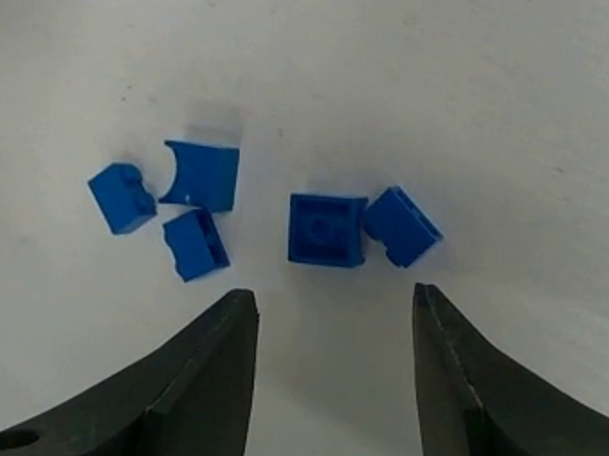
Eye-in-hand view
Facing the lens head-on, would the small blue brick near (x=193, y=240) be off to your right or left?
Right
Imagine looking back at the camera from the far side of the scene. Would the tiny blue plastic brick near (x=397, y=224) be on your left or right compared to the small blue brick near (x=193, y=240)?
Left
Of the two upright gridlines in a rule-of-thirds overlay, which one, left or right, is more distant from the tiny blue plastic brick near (x=397, y=224)?
Left
